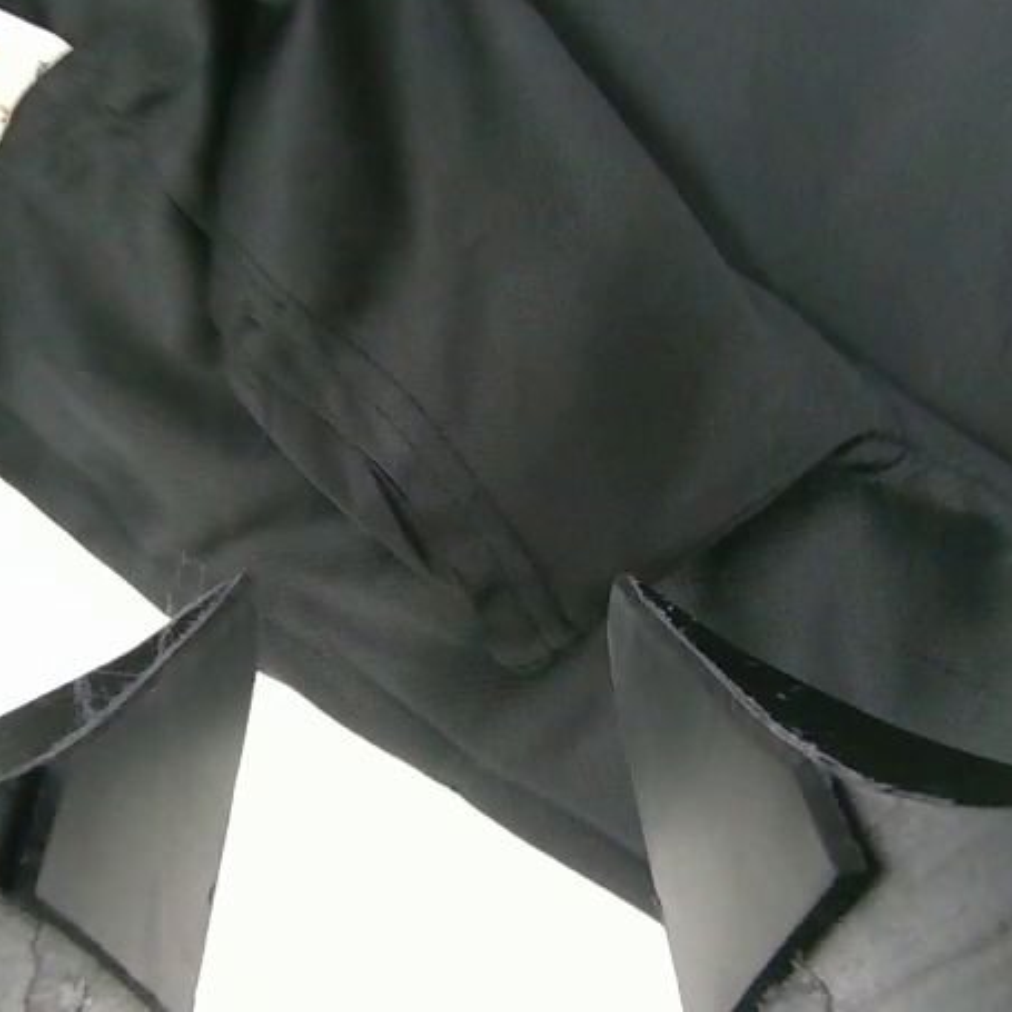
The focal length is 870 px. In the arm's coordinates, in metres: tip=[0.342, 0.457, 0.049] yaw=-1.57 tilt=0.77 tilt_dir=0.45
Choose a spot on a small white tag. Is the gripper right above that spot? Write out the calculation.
Small white tag: at (14, 50)
Where the gripper would land: (489, 557)
Error right in the image ≈ -0.107 m
Error up in the image ≈ 0.106 m
Image right, in the arm's axes = (cos(yaw), sin(yaw)) = (cos(-1.57), sin(-1.57)) = (0.001, -1.000)
Image up, in the arm's axes = (-sin(yaw), cos(yaw)) = (1.000, 0.001)
Move = error right · image right + error up · image up = -0.107 · (0.001, -1.000) + 0.106 · (1.000, 0.001) = (0.106, 0.107) m
New position = tip + move = (0.342, 0.457) + (0.106, 0.107) = (0.448, 0.564) m
Distance to move = √(0.106² + 0.107²) = 0.151 m
Lined up (within 0.02 m)? 0.151 ≥ 0.02, so no
